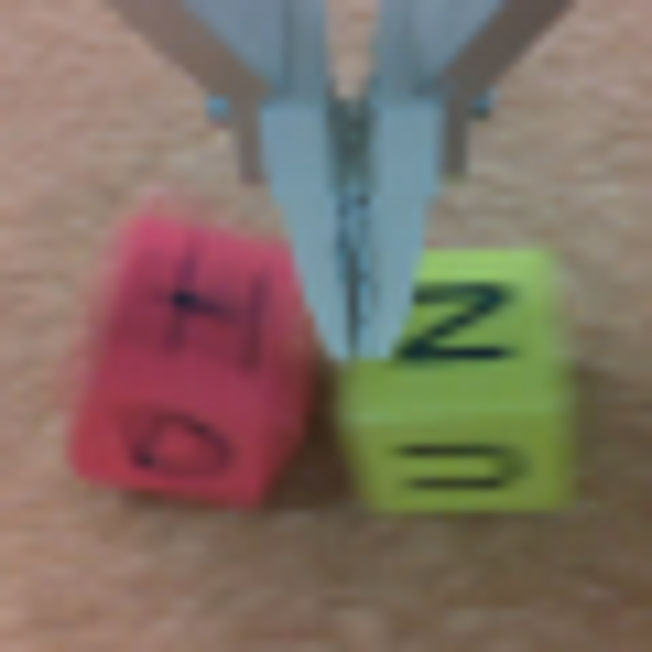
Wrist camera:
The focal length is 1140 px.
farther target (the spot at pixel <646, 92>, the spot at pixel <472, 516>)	the spot at pixel <646, 92>
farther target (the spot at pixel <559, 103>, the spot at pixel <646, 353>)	the spot at pixel <559, 103>
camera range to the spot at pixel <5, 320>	252 mm
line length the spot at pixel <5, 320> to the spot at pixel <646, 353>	135 mm
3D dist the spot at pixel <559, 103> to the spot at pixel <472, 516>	108 mm
